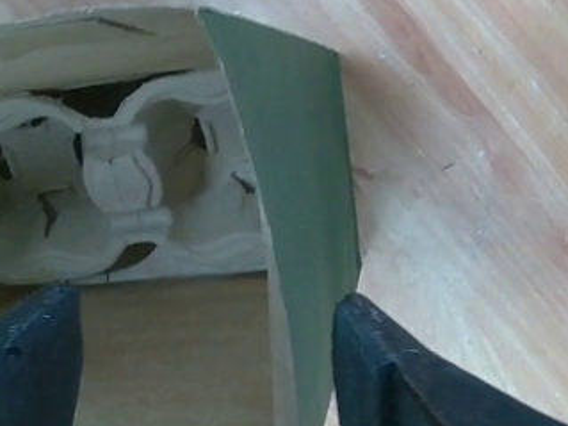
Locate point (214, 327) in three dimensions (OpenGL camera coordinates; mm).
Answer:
(-30, -48, -319)

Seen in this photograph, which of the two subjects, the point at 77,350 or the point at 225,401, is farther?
the point at 225,401

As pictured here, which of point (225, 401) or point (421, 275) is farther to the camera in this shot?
point (421, 275)

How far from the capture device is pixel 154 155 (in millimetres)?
357

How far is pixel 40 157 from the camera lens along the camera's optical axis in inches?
15.48

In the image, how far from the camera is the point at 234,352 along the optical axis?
286 mm

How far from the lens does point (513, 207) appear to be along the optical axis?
38.9 cm

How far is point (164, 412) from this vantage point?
23.4 cm

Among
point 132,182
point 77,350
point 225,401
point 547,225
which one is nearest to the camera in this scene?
point 77,350

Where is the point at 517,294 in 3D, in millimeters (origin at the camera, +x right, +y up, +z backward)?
(118, -42, -398)

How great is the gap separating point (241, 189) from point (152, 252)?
58 millimetres

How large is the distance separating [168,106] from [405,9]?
0.413 ft

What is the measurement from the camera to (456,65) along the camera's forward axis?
380mm

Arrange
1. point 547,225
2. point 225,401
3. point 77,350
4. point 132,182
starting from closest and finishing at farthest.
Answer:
1. point 77,350
2. point 225,401
3. point 132,182
4. point 547,225

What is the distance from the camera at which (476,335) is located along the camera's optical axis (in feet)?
1.330

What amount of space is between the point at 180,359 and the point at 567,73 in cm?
23.0

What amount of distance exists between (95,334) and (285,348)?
0.607ft

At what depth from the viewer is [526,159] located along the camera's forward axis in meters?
0.384

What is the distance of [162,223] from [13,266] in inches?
3.45

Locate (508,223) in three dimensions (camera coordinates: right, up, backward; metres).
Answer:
(0.112, -0.005, -0.392)

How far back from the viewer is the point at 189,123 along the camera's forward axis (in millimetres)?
369

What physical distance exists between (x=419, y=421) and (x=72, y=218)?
0.336 meters
